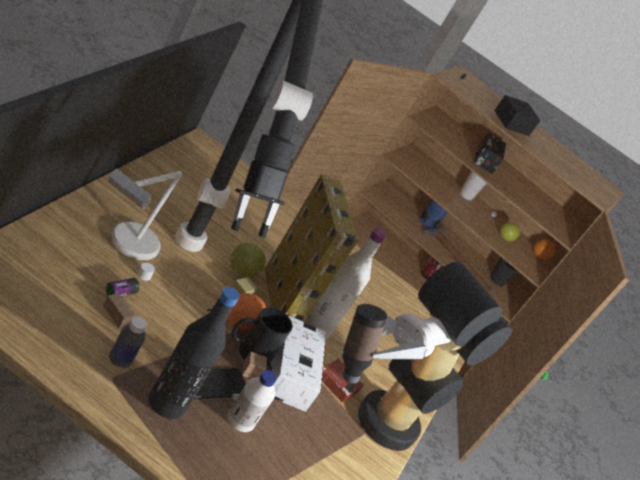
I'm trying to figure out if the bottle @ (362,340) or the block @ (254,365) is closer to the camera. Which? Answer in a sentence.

Out of the bottle @ (362,340) and the block @ (254,365), closest to the camera is the bottle.

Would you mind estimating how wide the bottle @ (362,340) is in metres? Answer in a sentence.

The estimated width of the bottle @ (362,340) is 0.05 m.

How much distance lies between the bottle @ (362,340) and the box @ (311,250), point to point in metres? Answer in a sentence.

The vector from the bottle @ (362,340) to the box @ (311,250) has a length of 0.46 m.

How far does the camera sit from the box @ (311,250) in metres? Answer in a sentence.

Looking through the camera, the box @ (311,250) is about 1.94 m away.

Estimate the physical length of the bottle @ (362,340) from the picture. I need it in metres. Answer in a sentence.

From one end to the other, the bottle @ (362,340) is roughly 0.14 m.

